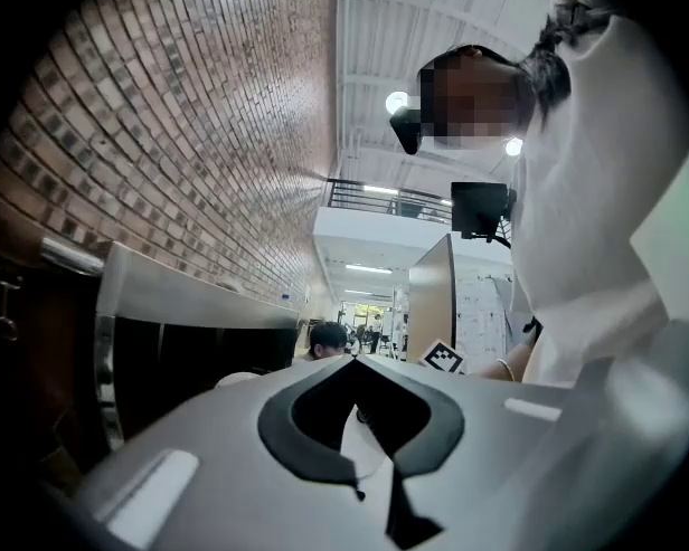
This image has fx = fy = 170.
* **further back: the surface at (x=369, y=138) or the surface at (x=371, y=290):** surface at (x=371, y=290)
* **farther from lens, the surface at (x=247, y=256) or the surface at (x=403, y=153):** surface at (x=403, y=153)
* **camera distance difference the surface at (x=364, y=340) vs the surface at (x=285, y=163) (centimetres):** 355
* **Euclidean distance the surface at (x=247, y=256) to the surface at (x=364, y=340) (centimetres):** 456
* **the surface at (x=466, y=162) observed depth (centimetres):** 363
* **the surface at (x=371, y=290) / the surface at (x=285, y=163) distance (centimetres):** 432
